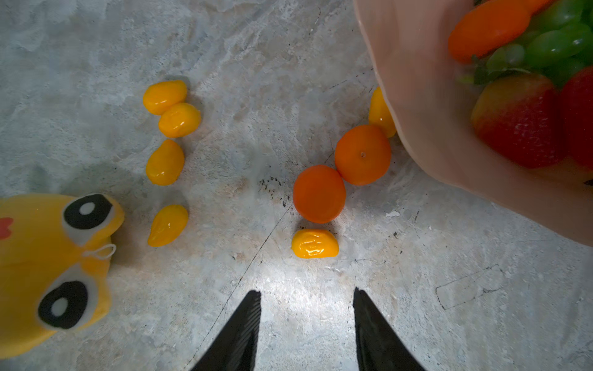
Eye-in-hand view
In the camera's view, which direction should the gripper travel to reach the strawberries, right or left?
right

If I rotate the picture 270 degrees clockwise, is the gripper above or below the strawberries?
below

